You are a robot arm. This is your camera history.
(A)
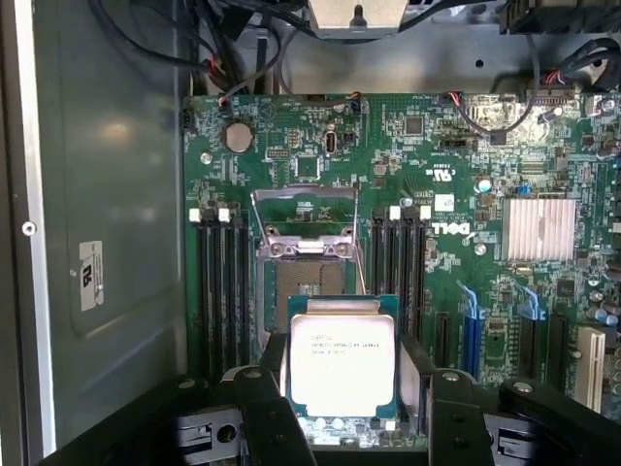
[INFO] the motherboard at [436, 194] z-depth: 10.5 in
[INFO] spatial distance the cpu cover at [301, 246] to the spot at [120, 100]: 5.5 in
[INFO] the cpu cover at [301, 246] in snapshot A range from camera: 10.4 in
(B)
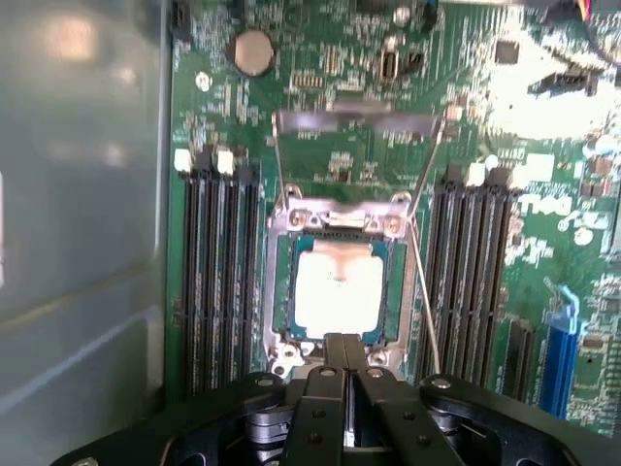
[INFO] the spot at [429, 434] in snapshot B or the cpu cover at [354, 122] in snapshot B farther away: the cpu cover at [354, 122] in snapshot B
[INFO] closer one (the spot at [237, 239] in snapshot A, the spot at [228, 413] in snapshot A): the spot at [228, 413] in snapshot A
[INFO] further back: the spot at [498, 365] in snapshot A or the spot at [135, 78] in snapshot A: the spot at [498, 365] in snapshot A
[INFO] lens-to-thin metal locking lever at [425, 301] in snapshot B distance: 7.6 in
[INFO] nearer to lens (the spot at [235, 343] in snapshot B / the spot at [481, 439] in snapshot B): the spot at [481, 439] in snapshot B
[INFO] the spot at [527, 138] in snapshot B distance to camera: 7.3 in
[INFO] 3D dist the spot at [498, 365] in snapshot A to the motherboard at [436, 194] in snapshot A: 5.2 in
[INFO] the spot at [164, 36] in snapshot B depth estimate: 7.1 in
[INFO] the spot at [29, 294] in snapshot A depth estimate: 5.0 in
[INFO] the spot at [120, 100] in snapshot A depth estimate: 7.5 in
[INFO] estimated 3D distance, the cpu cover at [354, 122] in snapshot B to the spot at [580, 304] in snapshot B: 5.9 in
